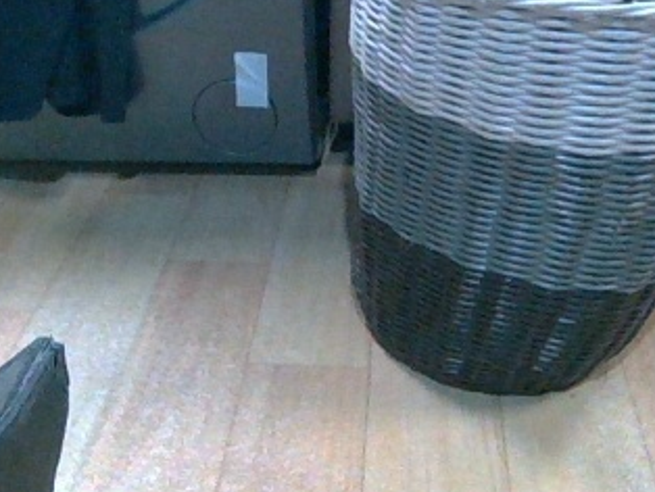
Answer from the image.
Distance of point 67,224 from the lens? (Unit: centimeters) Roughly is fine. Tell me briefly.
The depth is 109 centimeters.
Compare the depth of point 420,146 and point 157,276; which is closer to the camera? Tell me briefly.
Point 420,146, by the look of it.
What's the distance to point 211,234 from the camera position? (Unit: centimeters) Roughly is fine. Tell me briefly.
106 centimeters from the camera.
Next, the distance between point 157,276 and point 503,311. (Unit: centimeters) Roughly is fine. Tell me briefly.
roughly 44 centimeters
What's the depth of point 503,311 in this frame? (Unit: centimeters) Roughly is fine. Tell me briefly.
Around 76 centimeters.
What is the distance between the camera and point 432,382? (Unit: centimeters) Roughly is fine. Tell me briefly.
About 86 centimeters.
